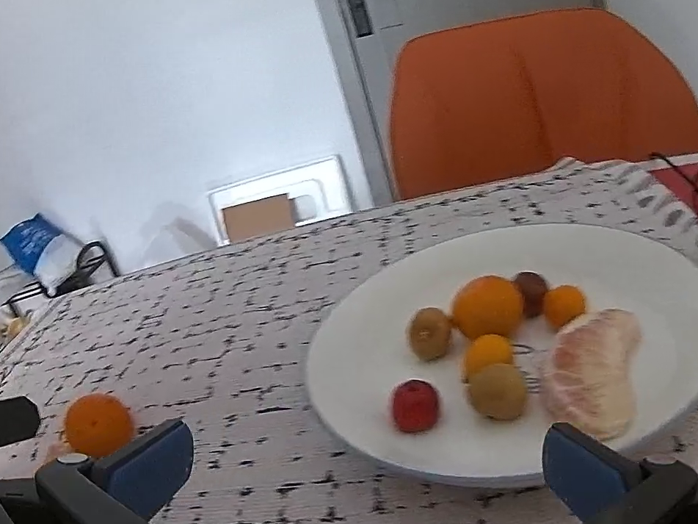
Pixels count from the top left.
the red fruit near column 412, row 401 how wide
Use m. Number only.
=> 0.022
Set the gripper width for the brownish fruit near column 497, row 392: how wide is it, in m? Number only.
=> 0.028
how far away is the peeled segment near column 588, row 392 from the camera in this shot
Use m. Number only.
=> 0.221
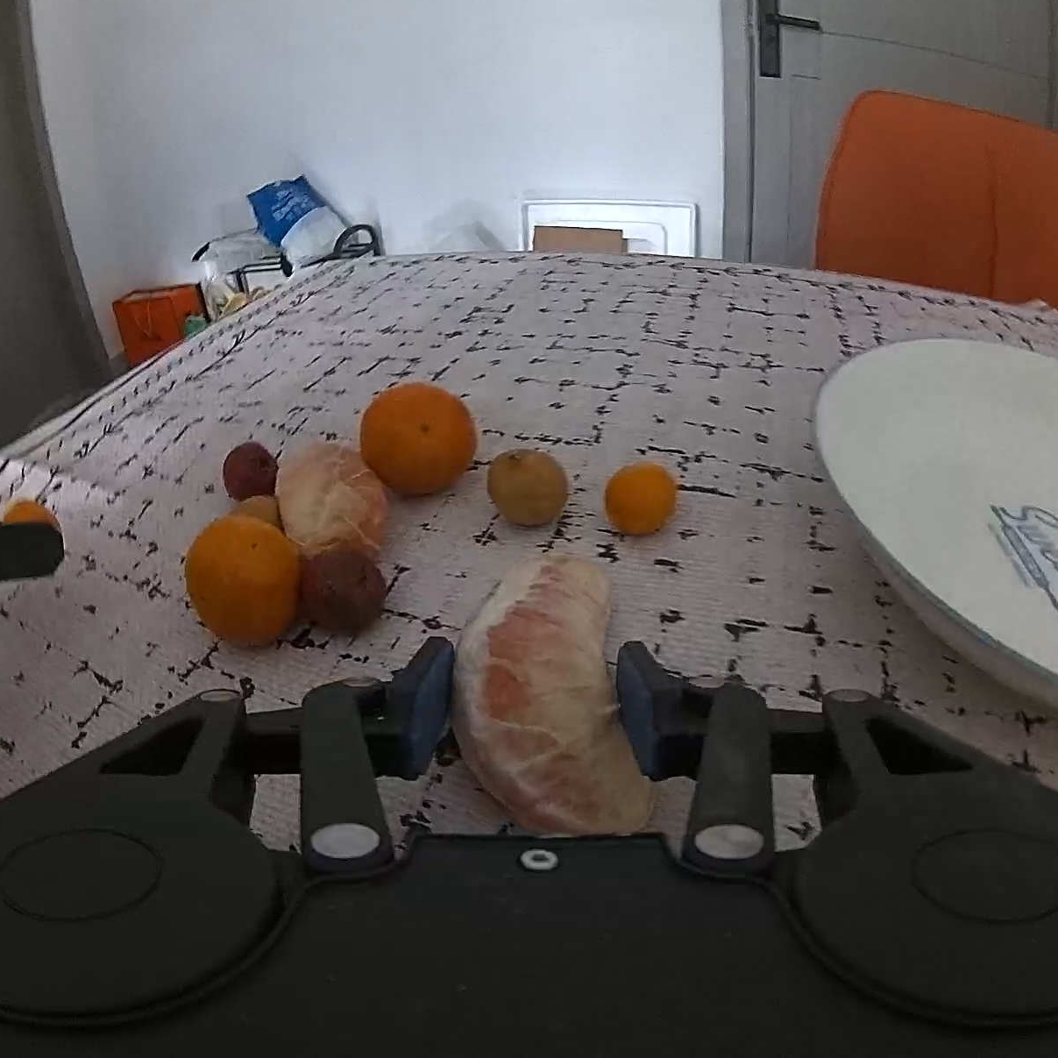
Set the gripper width for the small orange near column 415, row 430: how wide is it, in m? Number only.
=> 0.043
how far away is the small orange near column 415, row 430 from the camera in this shot
Use m. Number only.
=> 0.229
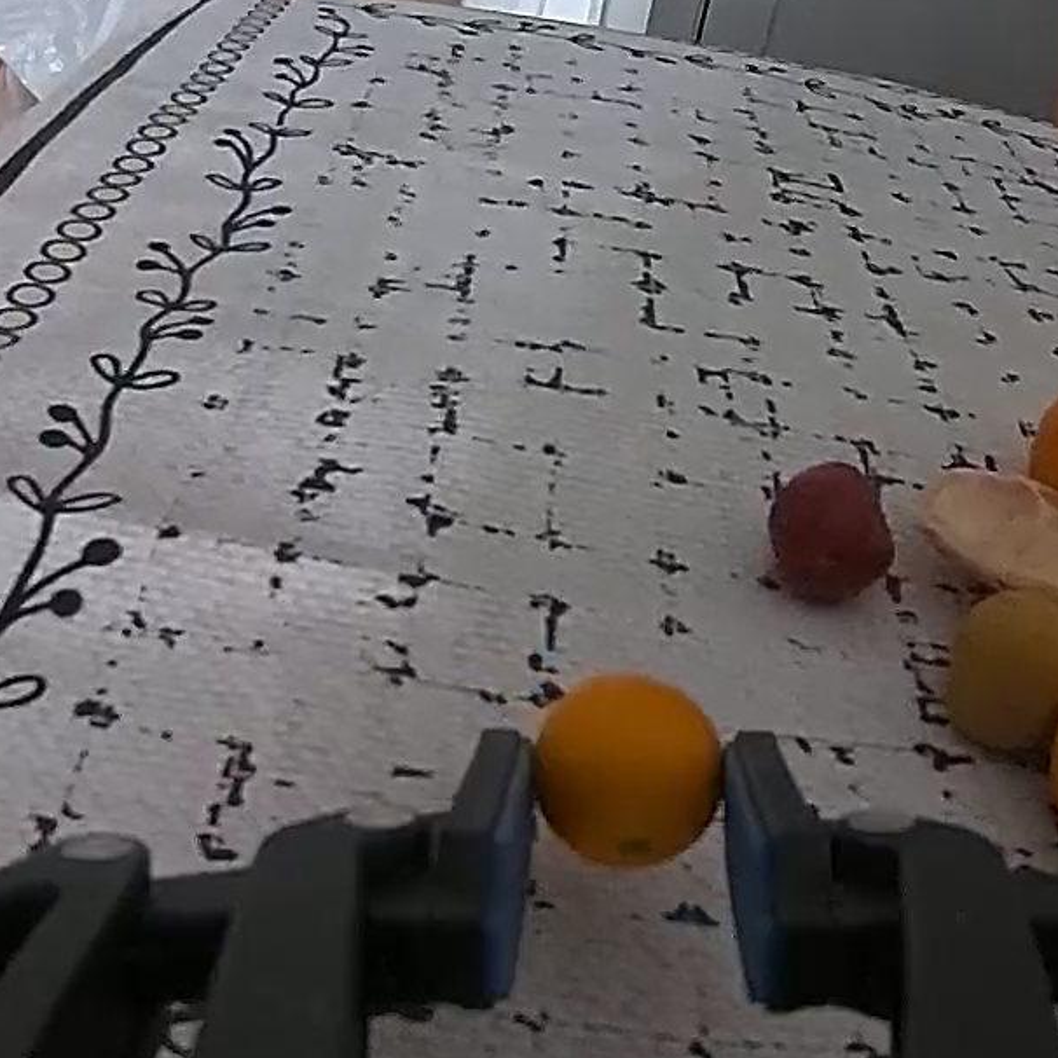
how far away is the greenish fruit near column 1020, row 657 from the camera in this shot
Use m. Number only.
=> 0.209
